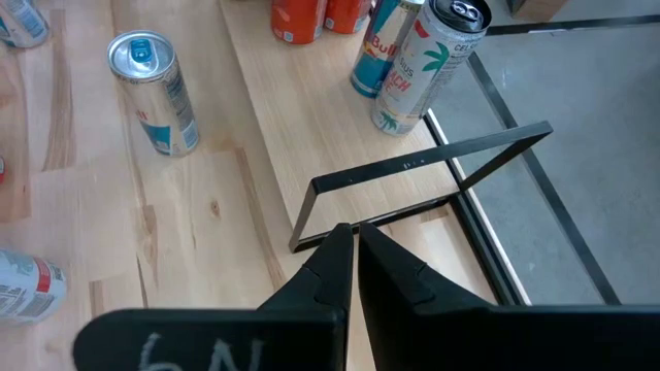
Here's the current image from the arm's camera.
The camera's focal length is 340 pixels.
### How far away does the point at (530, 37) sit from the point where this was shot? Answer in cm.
about 191.1cm

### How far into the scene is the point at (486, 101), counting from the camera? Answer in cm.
about 165.2cm

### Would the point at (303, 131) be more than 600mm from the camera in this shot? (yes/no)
no

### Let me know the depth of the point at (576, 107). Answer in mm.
about 1754mm

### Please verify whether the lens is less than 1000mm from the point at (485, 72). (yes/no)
no

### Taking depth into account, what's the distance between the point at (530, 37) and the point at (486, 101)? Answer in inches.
about 25.0in

